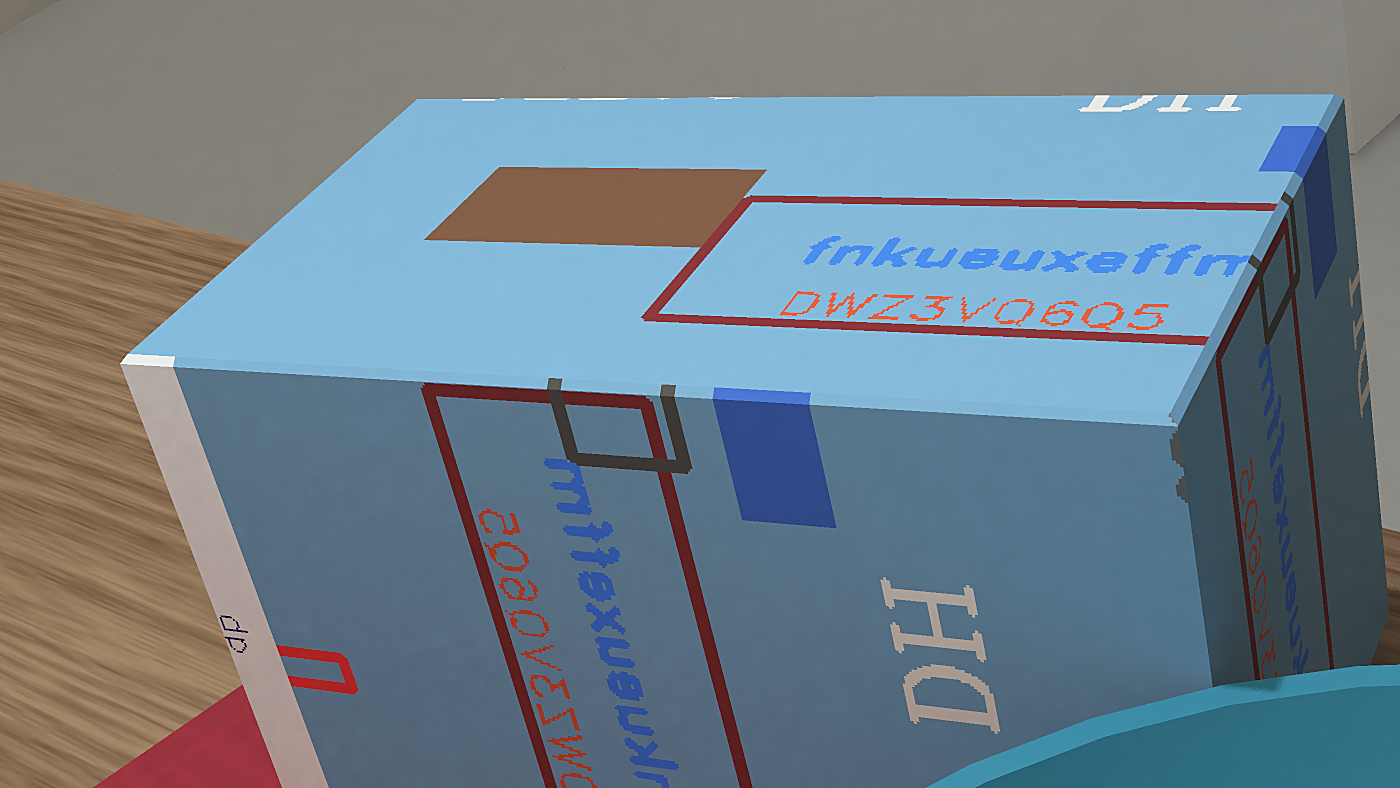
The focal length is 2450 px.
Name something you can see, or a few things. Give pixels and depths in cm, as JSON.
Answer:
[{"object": "box", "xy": [777, 434], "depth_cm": 22.9}]

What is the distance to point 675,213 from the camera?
0.27 metres

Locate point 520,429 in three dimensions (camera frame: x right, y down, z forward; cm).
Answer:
(-1.8, 0.4, 24.3)

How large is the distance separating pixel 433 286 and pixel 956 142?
5.9 centimetres

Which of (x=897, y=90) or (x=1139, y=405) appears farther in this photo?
(x=897, y=90)

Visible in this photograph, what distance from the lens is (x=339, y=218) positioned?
0.927 ft

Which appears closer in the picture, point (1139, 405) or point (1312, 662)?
point (1139, 405)

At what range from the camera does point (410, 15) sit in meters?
3.07

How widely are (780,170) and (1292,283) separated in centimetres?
5.8

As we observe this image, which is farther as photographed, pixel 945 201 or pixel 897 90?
pixel 897 90

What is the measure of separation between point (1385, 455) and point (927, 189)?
1.62m

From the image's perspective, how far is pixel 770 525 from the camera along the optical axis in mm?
236

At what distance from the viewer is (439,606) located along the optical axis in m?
0.26

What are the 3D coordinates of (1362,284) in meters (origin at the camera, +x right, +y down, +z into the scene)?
(0.547, -0.090, 2.020)

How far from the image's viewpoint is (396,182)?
288mm

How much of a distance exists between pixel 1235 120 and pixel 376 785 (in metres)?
0.12

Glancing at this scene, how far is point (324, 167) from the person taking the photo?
8.870 ft

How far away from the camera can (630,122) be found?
289mm
